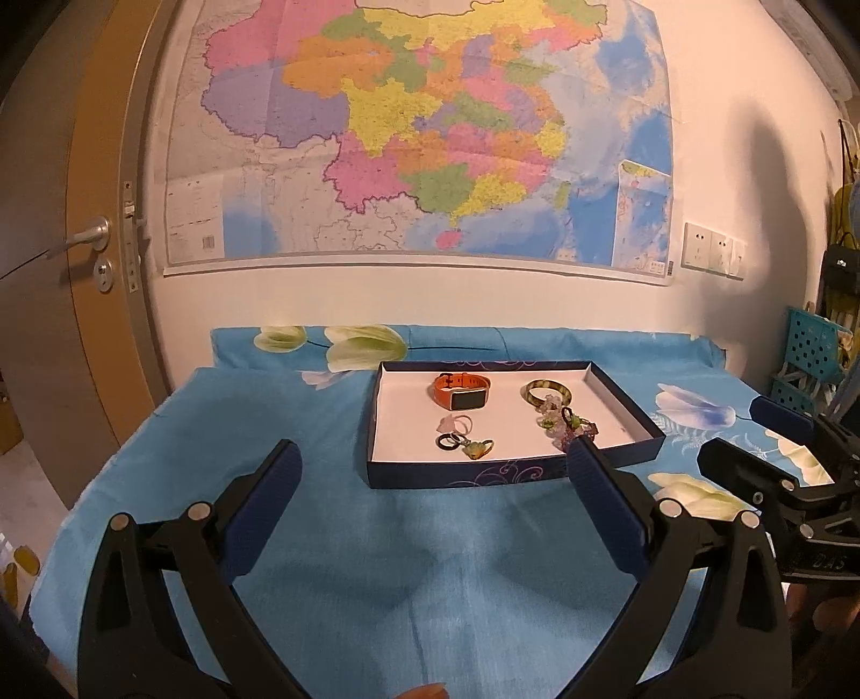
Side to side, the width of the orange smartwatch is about 64 mm.
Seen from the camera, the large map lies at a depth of 394 mm.
